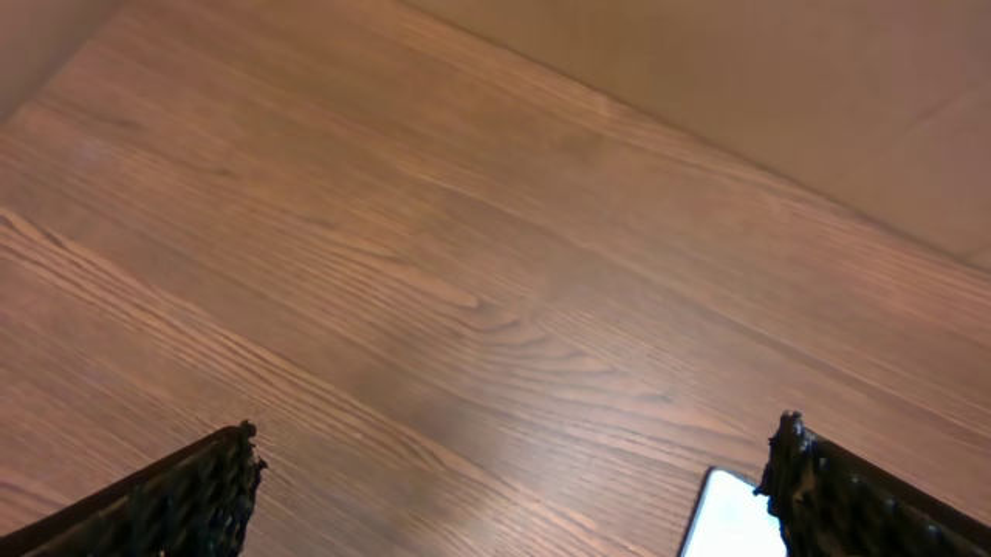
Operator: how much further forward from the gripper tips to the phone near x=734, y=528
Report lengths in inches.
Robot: 7.8
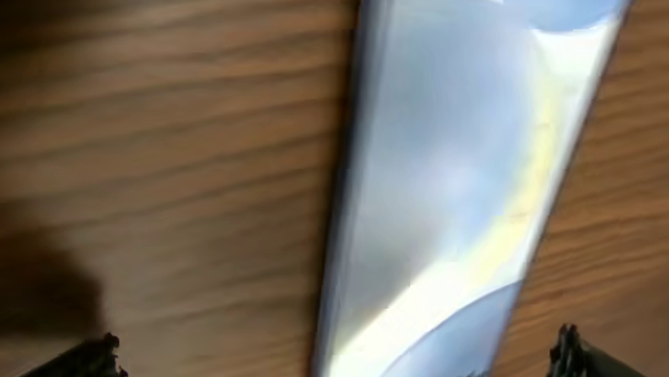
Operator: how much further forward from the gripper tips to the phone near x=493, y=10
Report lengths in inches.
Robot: 1.6
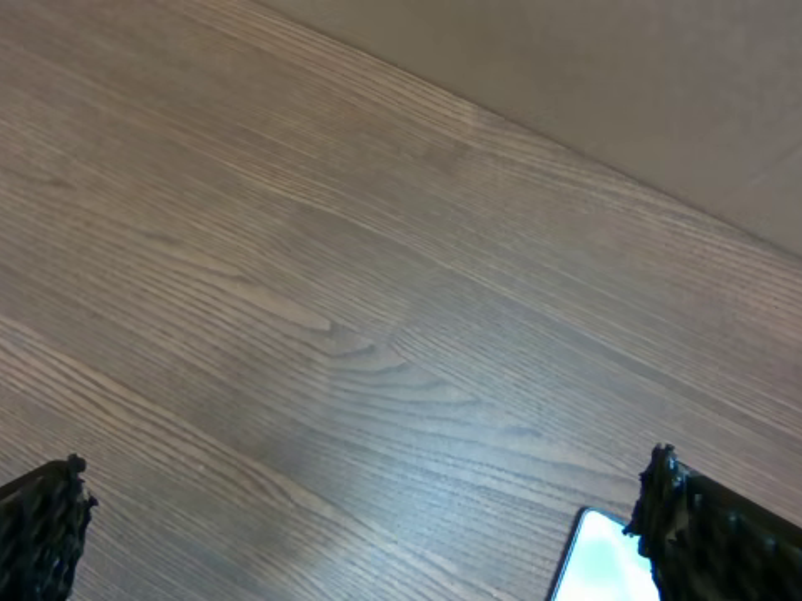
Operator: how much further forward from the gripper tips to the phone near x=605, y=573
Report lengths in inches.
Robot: 7.7
